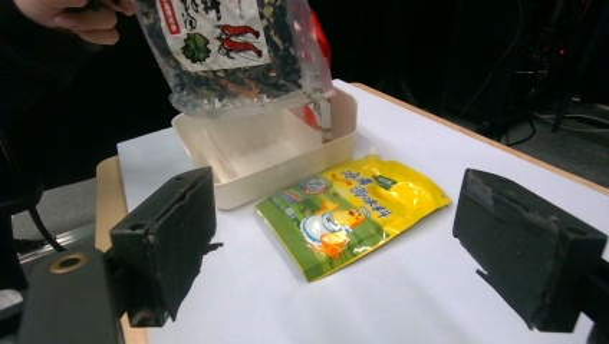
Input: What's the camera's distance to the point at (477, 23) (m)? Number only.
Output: 1.33
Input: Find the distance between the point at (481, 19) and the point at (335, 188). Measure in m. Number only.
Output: 1.35
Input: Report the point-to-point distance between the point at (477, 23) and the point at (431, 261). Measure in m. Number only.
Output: 1.39
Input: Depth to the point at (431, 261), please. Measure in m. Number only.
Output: 0.31
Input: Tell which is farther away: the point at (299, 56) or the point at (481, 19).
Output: point at (481, 19)
